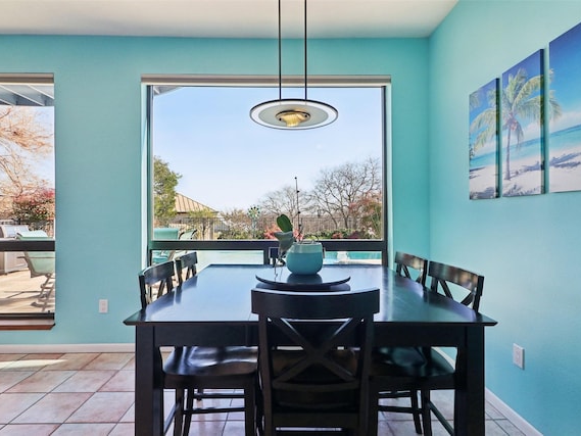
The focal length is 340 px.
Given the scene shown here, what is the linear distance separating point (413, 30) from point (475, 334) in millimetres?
2567

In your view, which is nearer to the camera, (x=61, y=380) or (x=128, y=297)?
(x=61, y=380)

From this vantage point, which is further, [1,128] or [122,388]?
[1,128]

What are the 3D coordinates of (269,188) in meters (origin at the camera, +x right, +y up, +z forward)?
(-0.20, 0.28, 3.15)

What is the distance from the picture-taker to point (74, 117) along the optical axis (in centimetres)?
293

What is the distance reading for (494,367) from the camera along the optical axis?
209 cm

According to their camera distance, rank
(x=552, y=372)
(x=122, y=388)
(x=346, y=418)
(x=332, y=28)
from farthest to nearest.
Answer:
(x=332, y=28) → (x=122, y=388) → (x=552, y=372) → (x=346, y=418)

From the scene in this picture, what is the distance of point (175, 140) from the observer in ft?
10.4

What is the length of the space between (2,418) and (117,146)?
2.05 meters

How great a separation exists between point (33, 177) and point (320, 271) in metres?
2.76

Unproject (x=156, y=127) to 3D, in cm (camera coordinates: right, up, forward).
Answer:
(-125, 85, 316)

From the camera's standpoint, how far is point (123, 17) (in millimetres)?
2654

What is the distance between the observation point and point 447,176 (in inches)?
104

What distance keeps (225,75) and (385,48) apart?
1.42 m

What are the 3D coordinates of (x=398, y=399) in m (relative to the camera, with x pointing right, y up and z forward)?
(0.72, -1.20, 2.24)

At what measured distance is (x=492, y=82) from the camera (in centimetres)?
206

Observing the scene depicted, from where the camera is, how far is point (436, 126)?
2832 millimetres

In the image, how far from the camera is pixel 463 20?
94.7 inches

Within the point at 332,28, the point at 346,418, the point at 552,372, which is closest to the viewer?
the point at 346,418

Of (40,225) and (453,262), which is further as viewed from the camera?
(40,225)

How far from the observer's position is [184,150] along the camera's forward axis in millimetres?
3174

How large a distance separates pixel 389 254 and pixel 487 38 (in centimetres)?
178

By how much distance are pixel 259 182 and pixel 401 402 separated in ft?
6.77
